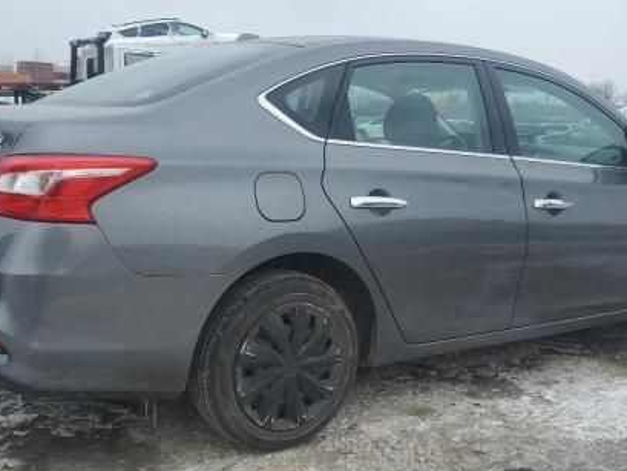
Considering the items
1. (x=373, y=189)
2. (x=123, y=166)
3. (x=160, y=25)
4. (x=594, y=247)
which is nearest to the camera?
(x=123, y=166)

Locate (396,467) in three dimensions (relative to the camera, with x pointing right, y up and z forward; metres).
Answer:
(0.30, -0.84, 2.80)

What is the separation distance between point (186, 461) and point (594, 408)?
1.79m

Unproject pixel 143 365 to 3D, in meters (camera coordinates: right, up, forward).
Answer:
(-0.55, -0.42, 2.55)

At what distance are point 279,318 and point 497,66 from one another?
1614mm

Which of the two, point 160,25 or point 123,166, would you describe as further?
point 160,25

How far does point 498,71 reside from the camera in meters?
3.54

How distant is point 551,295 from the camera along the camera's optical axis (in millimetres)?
3542

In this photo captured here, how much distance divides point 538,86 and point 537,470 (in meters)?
1.80

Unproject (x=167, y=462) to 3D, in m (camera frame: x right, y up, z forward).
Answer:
(-0.52, -0.81, 2.80)

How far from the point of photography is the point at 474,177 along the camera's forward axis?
325cm

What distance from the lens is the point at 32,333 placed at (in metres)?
2.39

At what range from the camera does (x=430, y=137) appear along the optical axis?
3224mm

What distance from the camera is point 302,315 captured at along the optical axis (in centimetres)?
282

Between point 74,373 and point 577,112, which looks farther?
point 577,112

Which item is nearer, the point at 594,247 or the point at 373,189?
the point at 373,189

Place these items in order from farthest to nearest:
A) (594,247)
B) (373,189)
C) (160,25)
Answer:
(160,25), (594,247), (373,189)

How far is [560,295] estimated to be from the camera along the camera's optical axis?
11.8ft

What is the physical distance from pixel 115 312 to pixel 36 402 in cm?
102

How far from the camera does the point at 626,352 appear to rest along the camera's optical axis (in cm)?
425

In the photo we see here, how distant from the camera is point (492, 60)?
3.55 meters

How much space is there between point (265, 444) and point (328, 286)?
2.04ft

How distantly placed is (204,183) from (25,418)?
1.29 metres
